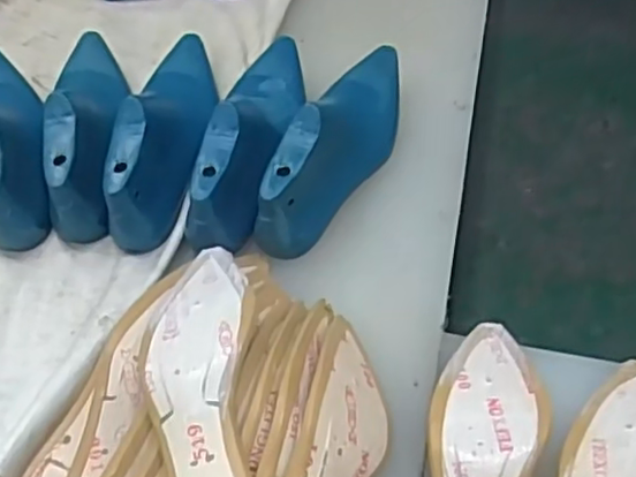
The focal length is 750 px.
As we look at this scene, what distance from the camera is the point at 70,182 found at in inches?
23.15

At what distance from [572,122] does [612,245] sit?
7.11 inches

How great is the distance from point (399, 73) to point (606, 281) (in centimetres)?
28.0

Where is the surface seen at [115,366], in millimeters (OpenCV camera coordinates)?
(-136, 86, 498)

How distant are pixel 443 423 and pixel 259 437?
0.121 metres

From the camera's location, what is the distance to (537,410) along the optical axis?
0.485 metres

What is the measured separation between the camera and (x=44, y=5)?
2.890 ft

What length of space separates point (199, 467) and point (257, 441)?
0.121 ft

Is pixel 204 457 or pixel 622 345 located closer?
pixel 204 457

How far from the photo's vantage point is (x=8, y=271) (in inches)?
24.29

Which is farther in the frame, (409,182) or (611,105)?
(611,105)

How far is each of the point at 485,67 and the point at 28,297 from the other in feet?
1.826

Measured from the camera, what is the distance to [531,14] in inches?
36.06

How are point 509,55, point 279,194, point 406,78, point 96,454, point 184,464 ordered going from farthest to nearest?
point 509,55
point 406,78
point 279,194
point 96,454
point 184,464

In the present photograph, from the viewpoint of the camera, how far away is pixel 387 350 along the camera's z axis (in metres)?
0.564

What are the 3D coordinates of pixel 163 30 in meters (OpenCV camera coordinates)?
(-0.175, -0.235, 0.840)

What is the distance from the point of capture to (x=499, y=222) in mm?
694

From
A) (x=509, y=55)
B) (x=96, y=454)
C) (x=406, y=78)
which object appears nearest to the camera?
(x=96, y=454)

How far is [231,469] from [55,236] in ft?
0.996

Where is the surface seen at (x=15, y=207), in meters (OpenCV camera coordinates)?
(-0.247, -0.025, 0.606)

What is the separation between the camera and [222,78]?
754 millimetres

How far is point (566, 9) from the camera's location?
91.8cm
